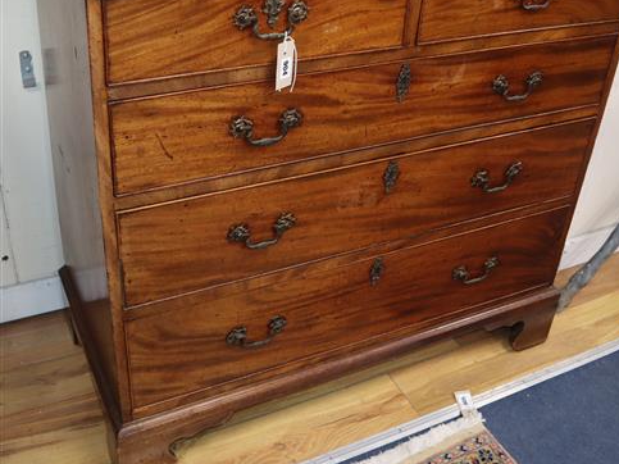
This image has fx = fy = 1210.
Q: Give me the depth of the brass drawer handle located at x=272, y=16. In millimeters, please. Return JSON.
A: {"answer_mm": 1884}
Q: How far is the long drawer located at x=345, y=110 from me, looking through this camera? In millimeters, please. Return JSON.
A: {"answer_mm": 2057}
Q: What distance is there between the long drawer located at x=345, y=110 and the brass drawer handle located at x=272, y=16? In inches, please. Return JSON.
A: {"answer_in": 9.8}
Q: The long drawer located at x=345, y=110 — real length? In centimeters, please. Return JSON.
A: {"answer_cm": 85.0}
